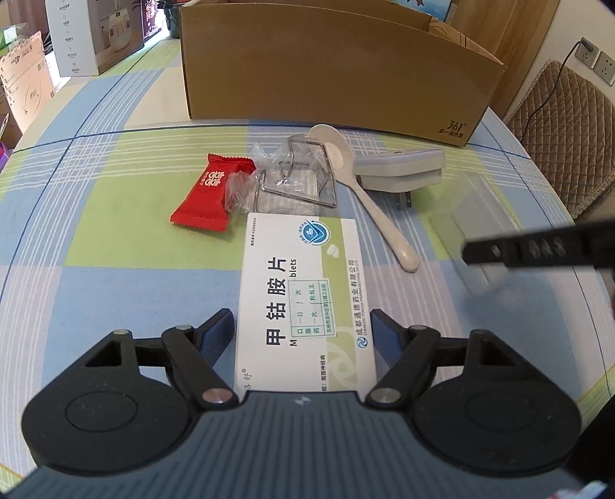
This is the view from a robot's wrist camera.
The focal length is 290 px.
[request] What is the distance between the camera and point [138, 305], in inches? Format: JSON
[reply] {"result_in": 6.3}
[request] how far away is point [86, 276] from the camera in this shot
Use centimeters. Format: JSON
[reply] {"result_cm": 16.3}
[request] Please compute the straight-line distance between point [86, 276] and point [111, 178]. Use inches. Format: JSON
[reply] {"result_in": 4.1}
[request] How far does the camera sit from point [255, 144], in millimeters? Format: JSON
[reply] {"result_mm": 263}
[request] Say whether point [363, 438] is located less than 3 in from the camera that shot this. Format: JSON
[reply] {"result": true}
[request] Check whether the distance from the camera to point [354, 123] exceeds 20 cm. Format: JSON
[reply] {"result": true}
